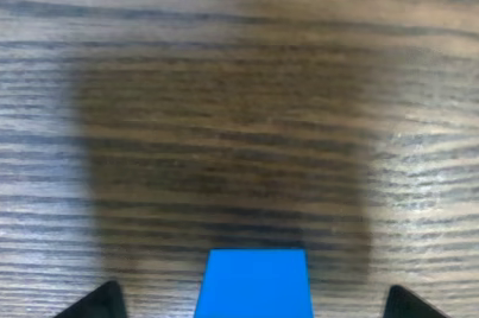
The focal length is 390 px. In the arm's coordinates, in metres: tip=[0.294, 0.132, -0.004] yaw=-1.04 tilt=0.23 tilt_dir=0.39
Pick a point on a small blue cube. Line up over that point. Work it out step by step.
Small blue cube: pixel (254, 315)
Going straight down, the gripper lands at: (255, 301)
Error right in the image ≈ 0.001 m
Error up in the image ≈ 0.008 m (measured in the arm's xy plane; from this camera angle, the point appears below the landing spot)
Image right, in the arm's axes = (cos(yaw), sin(yaw)) = (cos(-1.04), sin(-1.04)) = (0.506, -0.862)
Image up, in the arm's axes = (-sin(yaw), cos(yaw)) = (0.862, 0.506)
Move = error right × image right + error up × image up = 0.001 × (0.506, -0.862) + 0.008 × (0.862, 0.506) = (0.007, 0.003) m
Goal = tip + move = (0.294, 0.132) + (0.007, 0.003) = (0.301, 0.135) m
Length of the move = √(0.007² + 0.003²) = 0.008 m
Lined up already (within 0.02 m)? 0.008 < 0.02, so yes
